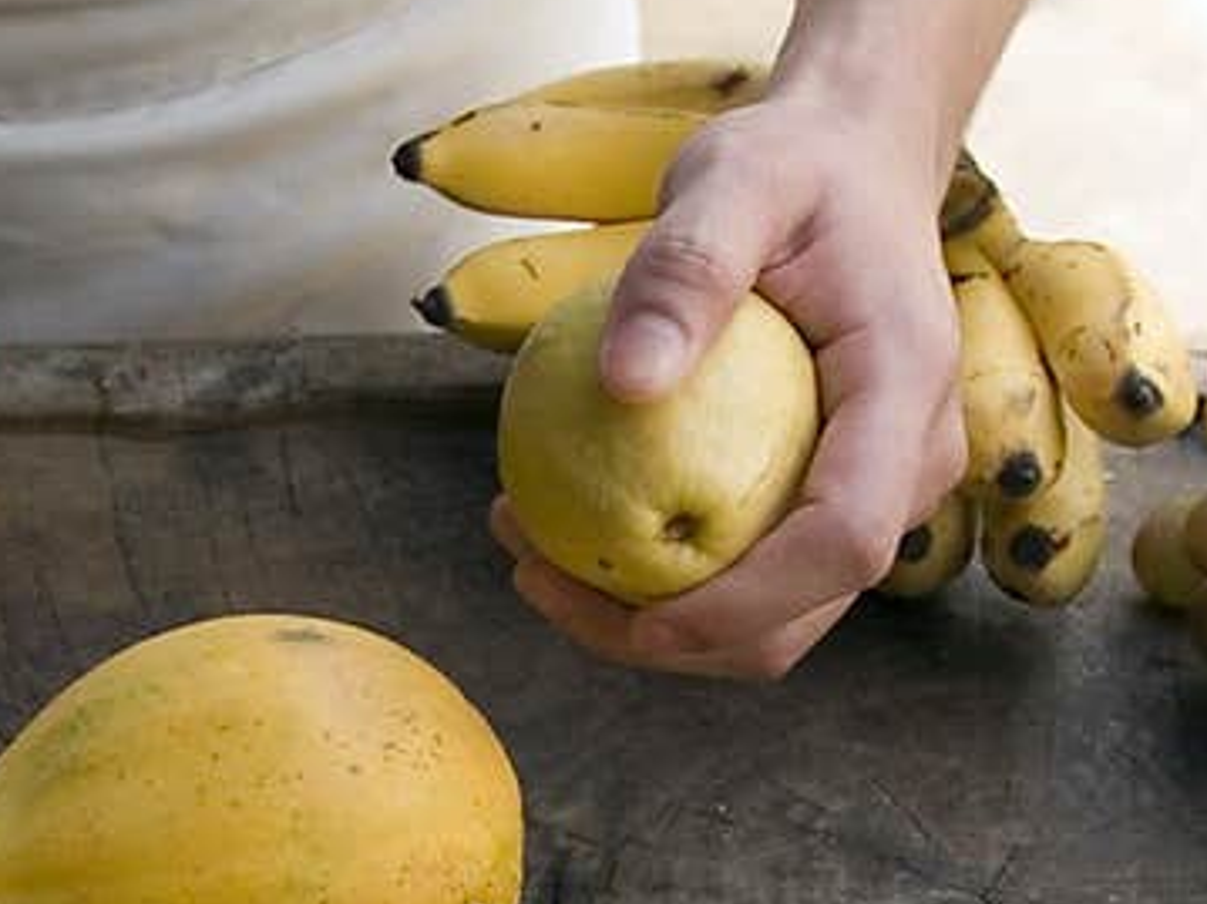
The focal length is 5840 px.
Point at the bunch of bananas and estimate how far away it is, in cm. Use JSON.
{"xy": [1006, 304], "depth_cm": 142.7}
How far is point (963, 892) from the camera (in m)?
1.350
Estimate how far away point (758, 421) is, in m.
1.306
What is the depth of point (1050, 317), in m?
1.435
